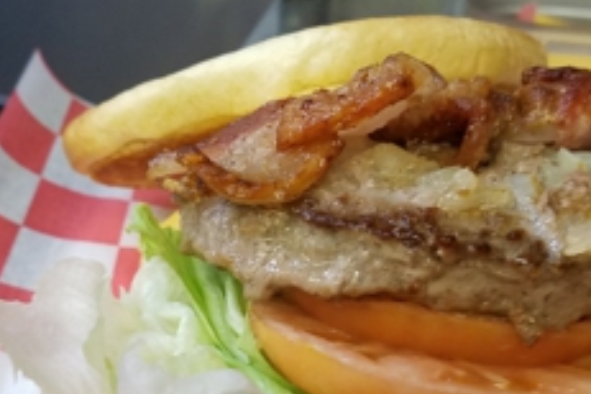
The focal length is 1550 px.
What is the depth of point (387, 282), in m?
0.29
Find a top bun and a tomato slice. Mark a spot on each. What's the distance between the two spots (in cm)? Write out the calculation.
Top bun: pixel (277, 78), depth ~ 30.8 cm
Tomato slice: pixel (472, 382), depth ~ 28.9 cm
Offset in the image plane ~ 6.8 cm
Depth offset = 30.8 - 28.9 = 1.9 cm
Distance = sqrt(offset in the image plane**2 + depth offset**2) = sqrt(6.8**2 + 1.9**2) = 7.1 cm
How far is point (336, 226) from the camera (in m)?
0.29
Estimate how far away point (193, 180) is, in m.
0.30
